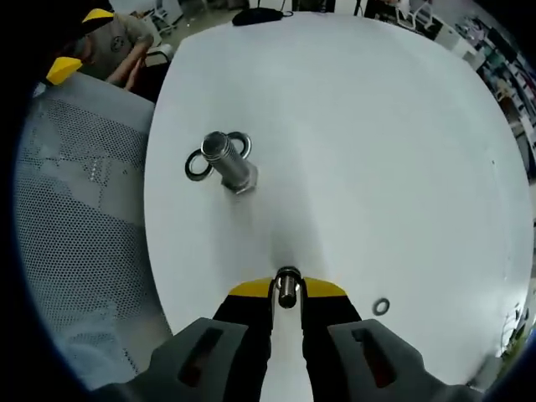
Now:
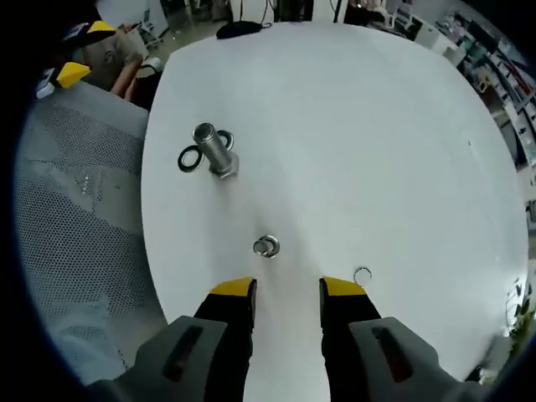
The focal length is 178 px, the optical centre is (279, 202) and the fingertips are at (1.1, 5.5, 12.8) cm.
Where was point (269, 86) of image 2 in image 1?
[291, 82]
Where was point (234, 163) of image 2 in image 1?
[252, 176]
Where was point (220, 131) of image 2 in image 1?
[234, 133]
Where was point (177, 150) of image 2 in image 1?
[183, 152]
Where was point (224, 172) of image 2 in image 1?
[239, 187]
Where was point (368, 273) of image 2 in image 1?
[387, 304]
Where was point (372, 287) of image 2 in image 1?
[388, 316]
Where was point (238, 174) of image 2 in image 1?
[256, 188]
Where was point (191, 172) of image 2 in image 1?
[200, 182]
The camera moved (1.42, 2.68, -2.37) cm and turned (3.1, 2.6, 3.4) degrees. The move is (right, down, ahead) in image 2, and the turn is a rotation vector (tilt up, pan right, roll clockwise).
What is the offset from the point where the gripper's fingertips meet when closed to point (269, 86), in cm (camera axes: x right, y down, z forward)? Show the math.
In image 1: (291, 82)
Lens distortion: too large to triangulate
Depth ≈ 21.5 cm
Right of the camera ≈ -1.5 cm
Down from the camera ≈ -16.5 cm
From the fingertips = (right, down, depth) - fingertips = (-1.5, -16.5, 21.5) - (1.1, 5.5, 12.8) = (-2.6, -22.0, 8.7) cm
Would the fingertips close on that exact spot? no
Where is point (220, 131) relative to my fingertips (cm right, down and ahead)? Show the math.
In image 1: (234, 133)
Lens distortion: too large to triangulate
Depth ≈ 19.5 cm
Right of the camera ≈ -7.1 cm
Down from the camera ≈ -8.6 cm
From the fingertips = (right, down, depth) - fingertips = (-7.1, -8.6, 19.5) - (1.1, 5.5, 12.8) = (-8.2, -14.1, 6.7) cm
Would the fingertips close on that exact spot? no
